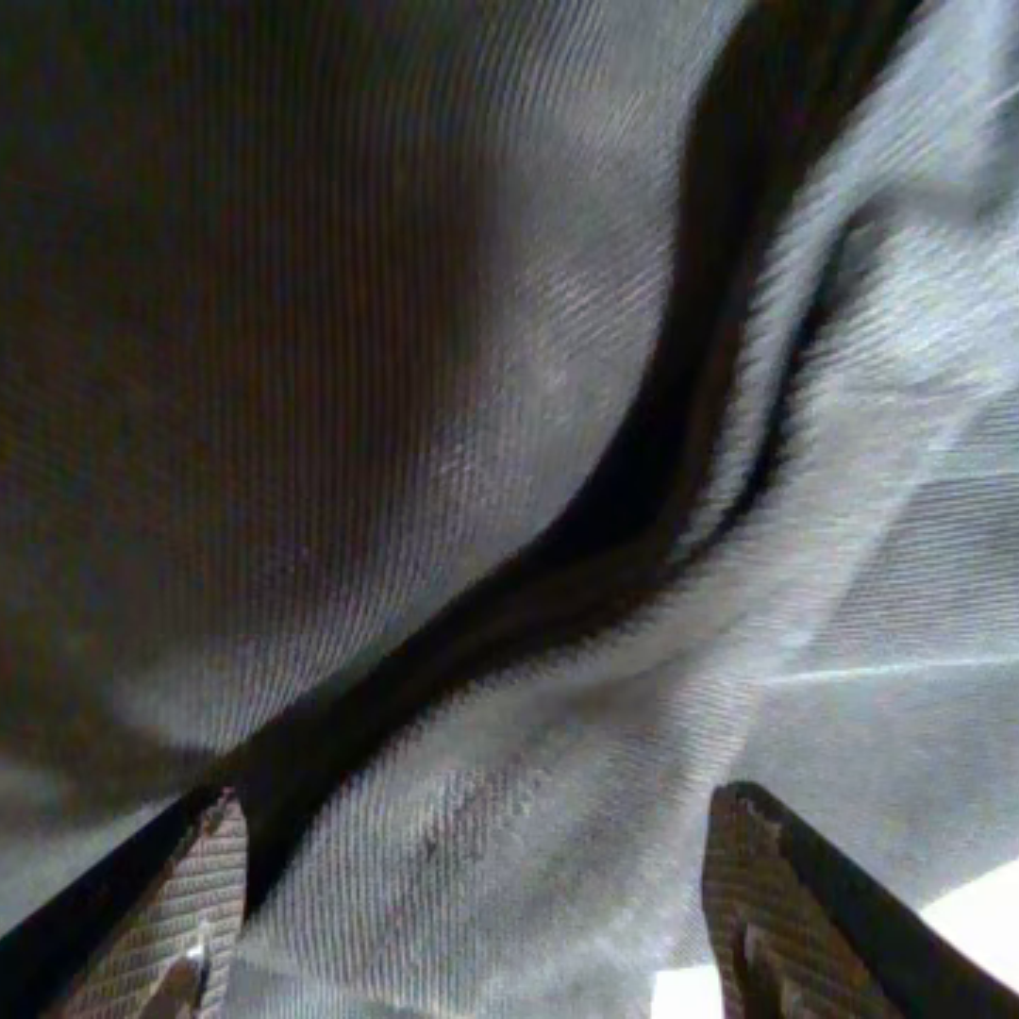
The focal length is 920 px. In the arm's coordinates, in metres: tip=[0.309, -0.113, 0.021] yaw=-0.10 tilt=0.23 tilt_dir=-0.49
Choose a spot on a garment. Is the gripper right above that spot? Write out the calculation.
Garment: pixel (213, 363)
Where the gripper would land: (456, 789)
Error right in the image ≈ -0.020 m
Error up in the image ≈ 0.047 m
Image right, in the arm's axes = (cos(yaw), sin(yaw)) = (cos(-0.10), sin(-0.10)) = (0.995, -0.100)
Image up, in the arm's axes = (-sin(yaw), cos(yaw)) = (0.100, 0.995)
Move = error right * image right + error up * image up = -0.020 * (0.995, -0.100) + 0.047 * (0.100, 0.995) = (-0.015, 0.049) m
Goal = tip + move = (0.309, -0.113) + (-0.015, 0.049) = (0.294, -0.064) m
Length of the move = sqrt((-0.015)^2 + 0.049^2) = 0.051 m
Lined up (within 0.02 m)? 0.051 >= 0.02, so no
